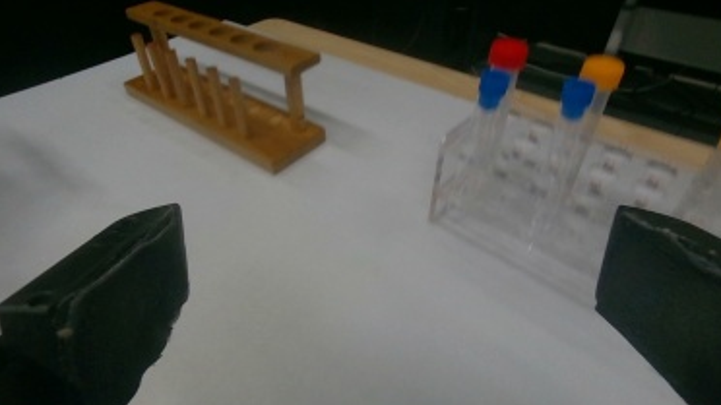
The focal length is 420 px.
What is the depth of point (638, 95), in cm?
168.1
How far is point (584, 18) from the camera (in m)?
1.91
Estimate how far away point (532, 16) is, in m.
2.04
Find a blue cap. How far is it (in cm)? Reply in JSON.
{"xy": [578, 88], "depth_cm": 22.7}
